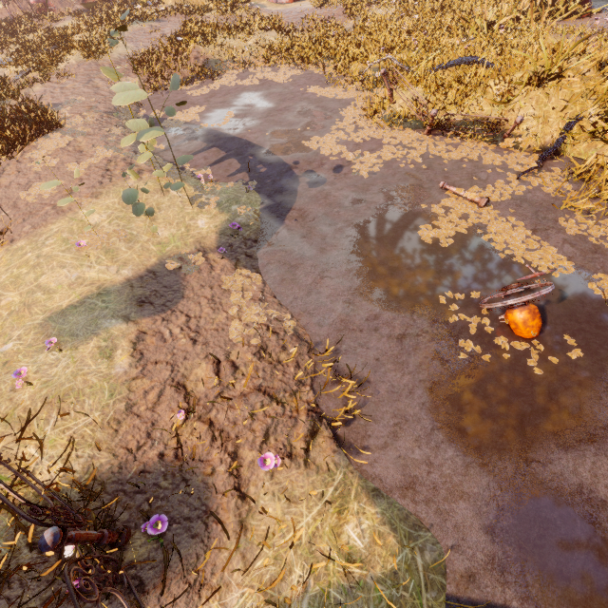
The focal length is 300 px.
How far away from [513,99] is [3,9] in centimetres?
3389

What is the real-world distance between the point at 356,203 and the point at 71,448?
6.64 metres

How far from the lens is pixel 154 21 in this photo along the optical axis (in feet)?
51.9

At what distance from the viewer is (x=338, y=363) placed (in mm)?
4703

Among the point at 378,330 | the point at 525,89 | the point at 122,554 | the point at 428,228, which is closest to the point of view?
the point at 122,554

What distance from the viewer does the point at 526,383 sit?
4395 mm

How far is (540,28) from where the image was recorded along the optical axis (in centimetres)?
1112

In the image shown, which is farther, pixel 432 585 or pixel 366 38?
pixel 366 38

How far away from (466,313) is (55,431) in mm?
6189

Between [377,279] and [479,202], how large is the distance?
10.8 feet

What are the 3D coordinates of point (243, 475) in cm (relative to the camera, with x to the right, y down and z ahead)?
(-73, 208, 369)

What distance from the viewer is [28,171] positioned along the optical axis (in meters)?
7.61

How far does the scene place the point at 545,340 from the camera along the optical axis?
15.7ft

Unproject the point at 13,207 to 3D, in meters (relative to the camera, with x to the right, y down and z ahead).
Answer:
(-6.39, -2.12, 6.69)

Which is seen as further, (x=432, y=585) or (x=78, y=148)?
(x=78, y=148)

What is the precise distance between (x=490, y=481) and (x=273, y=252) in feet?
16.5

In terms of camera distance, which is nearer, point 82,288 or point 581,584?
point 581,584

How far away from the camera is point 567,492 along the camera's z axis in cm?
360

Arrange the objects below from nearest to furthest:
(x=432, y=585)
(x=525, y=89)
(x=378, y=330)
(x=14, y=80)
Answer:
(x=432, y=585), (x=378, y=330), (x=525, y=89), (x=14, y=80)

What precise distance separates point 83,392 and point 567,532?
20.0 ft

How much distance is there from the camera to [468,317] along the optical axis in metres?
5.09

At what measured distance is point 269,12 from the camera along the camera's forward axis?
16.4 meters

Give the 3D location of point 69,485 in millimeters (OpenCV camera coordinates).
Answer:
(-2544, 1976, 3303)
